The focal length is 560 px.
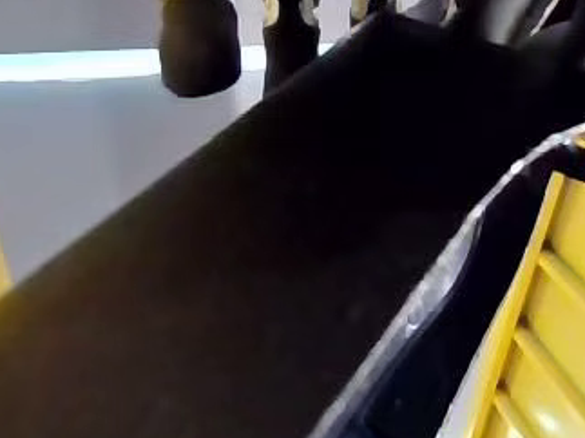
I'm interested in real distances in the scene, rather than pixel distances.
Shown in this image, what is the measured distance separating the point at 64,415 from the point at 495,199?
0.061 m

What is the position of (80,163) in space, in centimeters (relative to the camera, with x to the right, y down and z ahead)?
(-31.9, -8.6, 88.3)

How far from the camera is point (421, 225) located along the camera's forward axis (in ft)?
0.225

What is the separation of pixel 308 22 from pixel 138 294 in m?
0.100

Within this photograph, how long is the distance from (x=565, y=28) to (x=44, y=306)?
81 millimetres

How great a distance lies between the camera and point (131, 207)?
0.271 feet

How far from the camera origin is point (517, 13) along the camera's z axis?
0.092 m

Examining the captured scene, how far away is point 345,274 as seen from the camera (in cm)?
6.4

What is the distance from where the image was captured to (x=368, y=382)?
51mm

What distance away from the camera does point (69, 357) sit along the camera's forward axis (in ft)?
0.212

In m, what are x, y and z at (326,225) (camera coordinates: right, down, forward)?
(0.004, 0.001, 0.071)

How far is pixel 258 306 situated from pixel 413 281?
0.018 metres

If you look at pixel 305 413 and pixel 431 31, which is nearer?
pixel 305 413

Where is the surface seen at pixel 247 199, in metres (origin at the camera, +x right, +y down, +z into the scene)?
(-0.006, -0.003, 0.077)

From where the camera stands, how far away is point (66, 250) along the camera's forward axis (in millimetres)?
78

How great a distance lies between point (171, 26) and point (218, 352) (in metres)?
0.099

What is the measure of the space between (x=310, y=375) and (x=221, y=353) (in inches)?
0.43

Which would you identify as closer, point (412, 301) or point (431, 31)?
point (412, 301)

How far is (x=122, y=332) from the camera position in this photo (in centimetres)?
6.5

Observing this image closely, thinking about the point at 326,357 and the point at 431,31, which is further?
the point at 431,31

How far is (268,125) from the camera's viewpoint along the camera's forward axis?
0.286 feet
